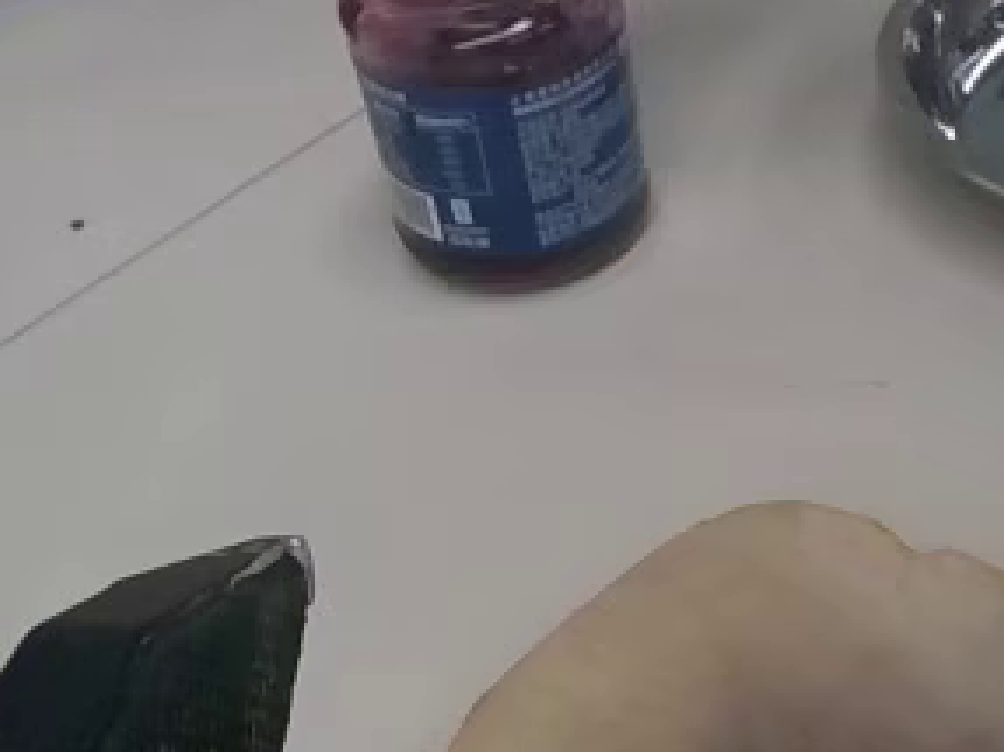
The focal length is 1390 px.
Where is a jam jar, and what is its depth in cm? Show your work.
Pixel: (488, 29)
Edges: (360, 80), (624, 43)
Size in the image = sqrt((624 - 360)^2 + (80 - 43)^2) = 267 px
Real size: about 5.3 cm
Depth = focal length * real size / size in the image = 1390 * 5.3 / 267 = 27.6 cm
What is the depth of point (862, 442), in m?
0.26
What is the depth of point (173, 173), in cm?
35.7
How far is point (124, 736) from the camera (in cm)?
7.0
